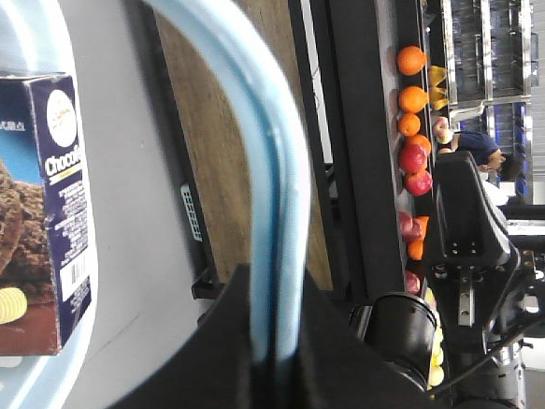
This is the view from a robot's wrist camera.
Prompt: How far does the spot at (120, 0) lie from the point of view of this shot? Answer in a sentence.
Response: The spot at (120, 0) appears at a camera distance of 1.34 metres.

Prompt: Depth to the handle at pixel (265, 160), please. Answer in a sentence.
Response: The camera sees the handle at pixel (265, 160) at a depth of 0.08 metres.

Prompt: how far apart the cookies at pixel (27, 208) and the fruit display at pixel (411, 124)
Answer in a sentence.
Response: Taking depth into account, the cookies at pixel (27, 208) and the fruit display at pixel (411, 124) are 1.46 metres apart.

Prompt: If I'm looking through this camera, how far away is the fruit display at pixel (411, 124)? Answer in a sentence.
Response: The camera is separated from the fruit display at pixel (411, 124) by 1.52 metres.

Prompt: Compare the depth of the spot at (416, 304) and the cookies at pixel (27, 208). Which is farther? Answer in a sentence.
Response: Of the pair the spot at (416, 304) and the cookies at pixel (27, 208), the one farther out is the spot at (416, 304).

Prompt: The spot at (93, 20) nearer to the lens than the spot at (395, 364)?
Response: No.

